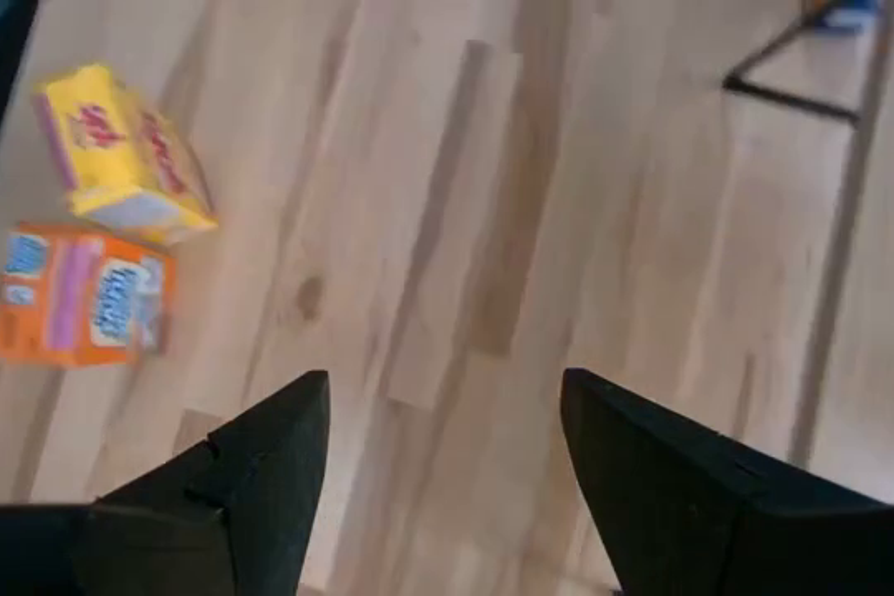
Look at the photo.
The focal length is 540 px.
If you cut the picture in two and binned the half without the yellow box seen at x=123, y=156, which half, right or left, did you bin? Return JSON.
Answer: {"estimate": "right"}
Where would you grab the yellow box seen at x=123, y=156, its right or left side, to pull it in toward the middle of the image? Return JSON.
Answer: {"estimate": "right"}
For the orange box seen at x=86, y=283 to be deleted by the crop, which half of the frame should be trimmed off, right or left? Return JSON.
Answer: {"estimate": "left"}
